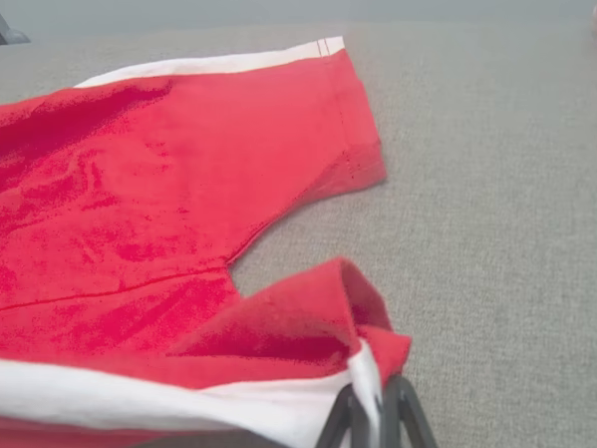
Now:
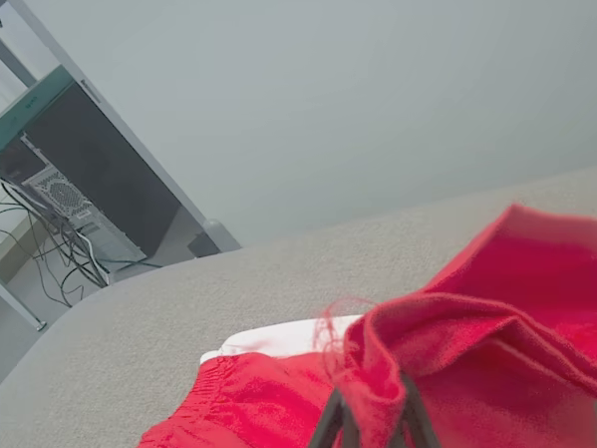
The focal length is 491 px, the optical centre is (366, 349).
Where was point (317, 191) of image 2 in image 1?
[141, 25]
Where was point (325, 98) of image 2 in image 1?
out of view
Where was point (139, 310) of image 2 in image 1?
out of view
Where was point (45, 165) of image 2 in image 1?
out of view
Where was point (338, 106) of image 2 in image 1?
out of view
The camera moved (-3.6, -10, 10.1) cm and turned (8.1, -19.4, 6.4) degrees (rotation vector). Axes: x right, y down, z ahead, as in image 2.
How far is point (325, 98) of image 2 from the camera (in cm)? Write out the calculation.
In image 1: out of view, so can't triangulate
Depth by eye ≈ 60.9 cm
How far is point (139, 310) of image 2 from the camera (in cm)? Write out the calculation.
In image 1: out of view, so can't triangulate
Depth by eye ≈ 47.0 cm
